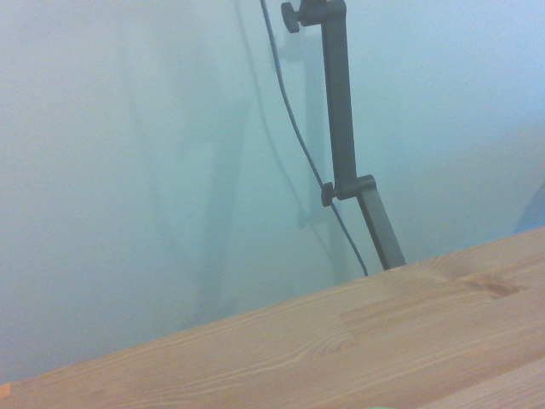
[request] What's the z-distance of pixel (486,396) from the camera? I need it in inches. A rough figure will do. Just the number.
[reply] 18
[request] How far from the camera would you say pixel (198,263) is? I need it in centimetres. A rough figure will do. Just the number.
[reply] 87
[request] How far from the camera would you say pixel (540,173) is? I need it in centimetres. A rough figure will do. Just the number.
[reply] 107
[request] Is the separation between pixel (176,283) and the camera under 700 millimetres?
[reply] No
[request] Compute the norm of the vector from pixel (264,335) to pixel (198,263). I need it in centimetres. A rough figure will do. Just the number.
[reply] 37
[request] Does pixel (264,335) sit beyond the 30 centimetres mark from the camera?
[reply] Yes
